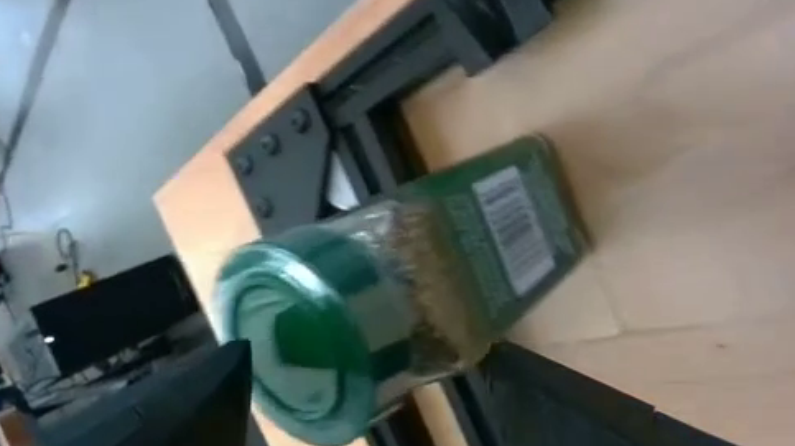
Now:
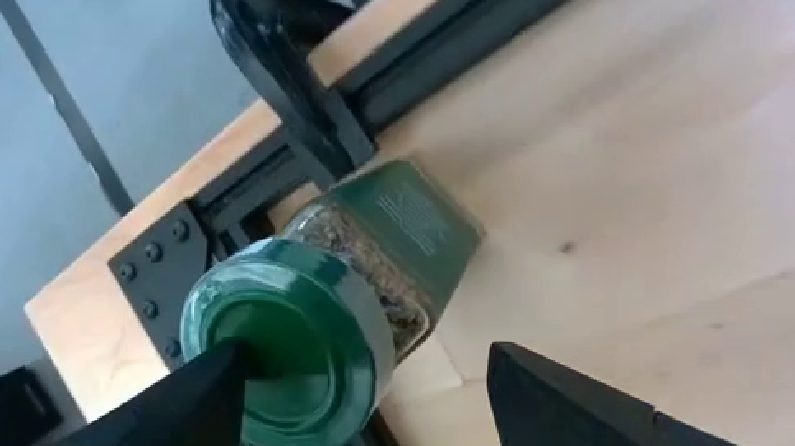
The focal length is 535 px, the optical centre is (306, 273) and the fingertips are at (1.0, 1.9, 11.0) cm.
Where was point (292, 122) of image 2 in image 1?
out of view
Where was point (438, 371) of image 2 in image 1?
[587, 313]
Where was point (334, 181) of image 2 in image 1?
[489, 63]
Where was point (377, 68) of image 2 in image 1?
out of view
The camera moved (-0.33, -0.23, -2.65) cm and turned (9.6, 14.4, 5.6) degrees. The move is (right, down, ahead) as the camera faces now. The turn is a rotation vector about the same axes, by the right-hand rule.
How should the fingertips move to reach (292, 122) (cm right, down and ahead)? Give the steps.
Same point in image 1: out of view, so can't triangulate
Depth ≈ 17.2 cm
Right of the camera = (x - centre x) · depth / focal length = (292 - 306) · 17.2 / 535 = -0.5 cm
Down from the camera = (y - centre y) · depth / focal length = (122 - 273) · 17.2 / 535 = -4.9 cm
Offset = (right, down, depth) - fingertips = (-0.5, -4.9, 17.2) - (1.0, 1.9, 11.0) = (-1.5, -6.8, 6.2) cm
Between the fingers? no
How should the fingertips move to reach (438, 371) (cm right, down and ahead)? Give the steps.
Same point in image 1: (587, 313)
Lens distortion: small
Without the rotation = (587, 313) rotated by (-9.6, -14.4, -5.6) degrees = (443, 378)
Parallax in y = 378 - 371 = 7 px, too small to triangulate
Depth ≈ 20.7 cm
Right of the camera = (x - centre x) · depth / focal length = (438 - 306) · 20.7 / 535 = 5.1 cm
Down from the camera = (y - centre y) · depth / focal length = (371 - 273) · 20.7 / 535 = 3.8 cm
Offset = (right, down, depth) - fingertips = (5.1, 3.8, 20.7) - (1.0, 1.9, 11.0) = (4.1, 1.9, 9.7) cm
Between the fingers? no
